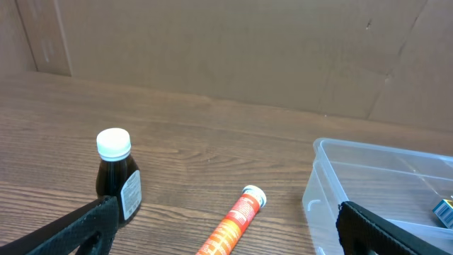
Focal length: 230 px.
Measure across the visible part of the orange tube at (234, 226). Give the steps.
True size: about 2.7 cm
Edge pixels: (223, 218), (243, 232)
Size in the image = sqrt((243 - 223)^2 + (232 - 218)^2) = 24 px
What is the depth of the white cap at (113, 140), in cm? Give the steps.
True size: about 3.3 cm
Edge pixels: (112, 128), (115, 161)
Size in the image = sqrt((115 - 112)^2 + (161 - 128)^2) = 33 px
Depth = focal length * true size / size in the image = 230 * 3.3 / 33 = 23.0 cm
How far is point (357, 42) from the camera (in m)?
0.530
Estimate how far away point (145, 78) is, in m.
0.603
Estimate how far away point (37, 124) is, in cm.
40.8
